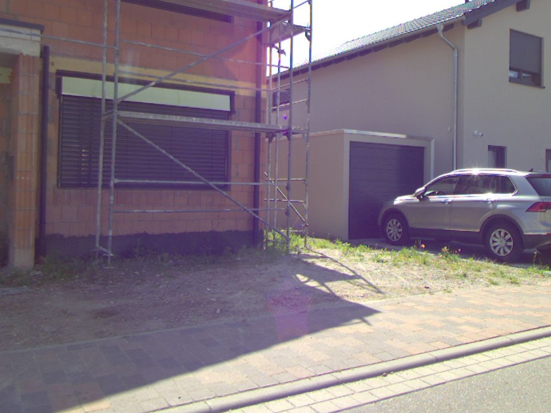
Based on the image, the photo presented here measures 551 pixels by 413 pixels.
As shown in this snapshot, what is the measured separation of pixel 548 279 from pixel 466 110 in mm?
6968

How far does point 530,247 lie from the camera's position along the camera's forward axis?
10.9 metres

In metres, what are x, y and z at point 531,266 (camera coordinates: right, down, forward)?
(4.28, 0.91, 8.24)

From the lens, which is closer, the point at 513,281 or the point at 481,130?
the point at 513,281

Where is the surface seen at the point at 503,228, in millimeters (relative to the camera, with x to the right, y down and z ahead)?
(4446, 389, 9520)

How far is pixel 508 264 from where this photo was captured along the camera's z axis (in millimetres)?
8277

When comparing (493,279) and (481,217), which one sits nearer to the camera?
(493,279)

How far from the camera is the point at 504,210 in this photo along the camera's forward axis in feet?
30.9

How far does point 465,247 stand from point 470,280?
3.86 metres

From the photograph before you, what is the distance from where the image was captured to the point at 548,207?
9133 mm

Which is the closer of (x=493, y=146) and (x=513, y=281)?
(x=513, y=281)

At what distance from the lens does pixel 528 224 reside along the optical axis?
29.8 feet

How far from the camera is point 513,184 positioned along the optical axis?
9.43 metres

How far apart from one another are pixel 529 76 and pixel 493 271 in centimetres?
962

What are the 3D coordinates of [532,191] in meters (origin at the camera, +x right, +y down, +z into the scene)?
(4.84, -0.26, 9.22)

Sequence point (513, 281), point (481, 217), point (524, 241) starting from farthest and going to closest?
point (481, 217)
point (524, 241)
point (513, 281)

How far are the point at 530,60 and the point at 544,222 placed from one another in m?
7.63

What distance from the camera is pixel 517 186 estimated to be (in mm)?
9370

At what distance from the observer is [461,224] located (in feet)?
32.6

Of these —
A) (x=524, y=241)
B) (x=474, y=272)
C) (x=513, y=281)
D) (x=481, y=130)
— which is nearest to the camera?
(x=513, y=281)

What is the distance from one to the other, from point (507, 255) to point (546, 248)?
1427 millimetres

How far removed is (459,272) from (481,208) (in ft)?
8.04

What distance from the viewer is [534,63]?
48.4 feet
